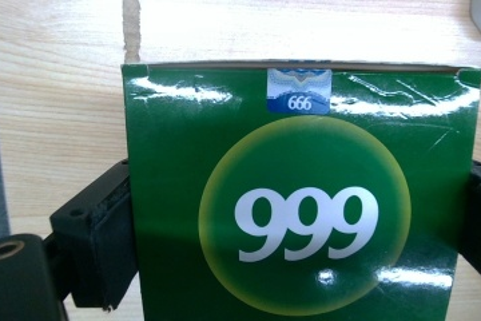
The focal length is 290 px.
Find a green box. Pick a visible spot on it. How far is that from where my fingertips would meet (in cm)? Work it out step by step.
Where the fingertips would meet: at (289, 179), depth: about 11.4 cm
Green box: at (344, 225), depth: about 7.5 cm
Forward = object depth - fingertip depth = 7.5 - 11.4 = -3.9 cm
Right of the fingertips: about 1.1 cm
Down from the fingertips: about 0.9 cm
Distance = sqrt(forward^2 + right^2 + down^2) = sqrt((-3.9)^2 + 1.1^2 + 0.9^2) = 4.2 cm
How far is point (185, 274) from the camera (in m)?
0.07
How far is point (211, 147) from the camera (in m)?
0.07
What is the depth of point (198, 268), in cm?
7.5
